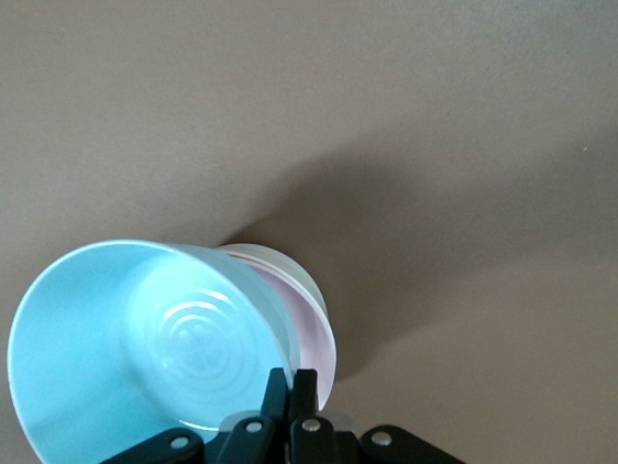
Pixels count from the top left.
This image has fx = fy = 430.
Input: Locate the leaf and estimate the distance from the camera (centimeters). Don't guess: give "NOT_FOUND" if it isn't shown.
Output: NOT_FOUND
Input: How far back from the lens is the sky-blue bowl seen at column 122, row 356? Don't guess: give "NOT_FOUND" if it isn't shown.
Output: 20.9 centimetres
